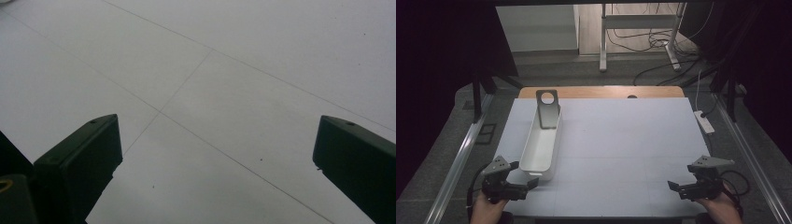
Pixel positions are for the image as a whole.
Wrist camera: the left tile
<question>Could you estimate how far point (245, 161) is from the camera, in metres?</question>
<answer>Roughly 0.169 m.</answer>
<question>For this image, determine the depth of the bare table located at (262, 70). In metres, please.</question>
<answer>0.207 m.</answer>
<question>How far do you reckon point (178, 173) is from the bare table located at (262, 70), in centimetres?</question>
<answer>It comes to 13.0 cm.</answer>
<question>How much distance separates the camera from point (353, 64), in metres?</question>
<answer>Somewhere near 0.197 m.</answer>
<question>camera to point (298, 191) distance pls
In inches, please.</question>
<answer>6.0 in from the camera.</answer>
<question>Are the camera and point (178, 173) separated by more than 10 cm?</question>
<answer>yes</answer>
